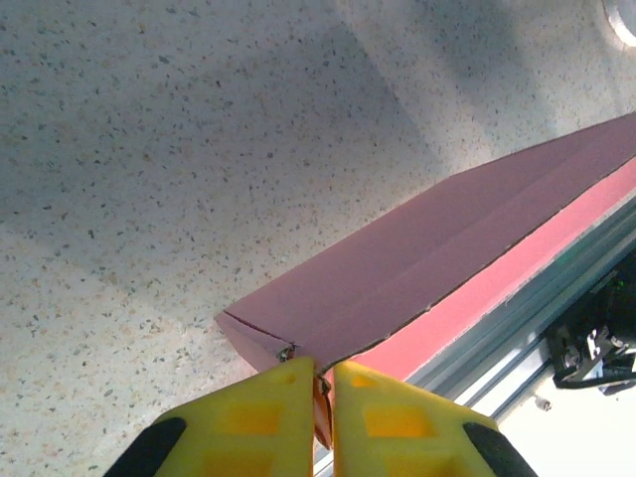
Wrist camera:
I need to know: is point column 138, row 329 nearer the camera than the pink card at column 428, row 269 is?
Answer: No
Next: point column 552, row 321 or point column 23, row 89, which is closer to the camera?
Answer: Point column 23, row 89
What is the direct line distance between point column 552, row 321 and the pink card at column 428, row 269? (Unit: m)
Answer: 0.321 m
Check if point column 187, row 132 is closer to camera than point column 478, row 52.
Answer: Yes
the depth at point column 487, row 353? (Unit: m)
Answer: 0.337 m
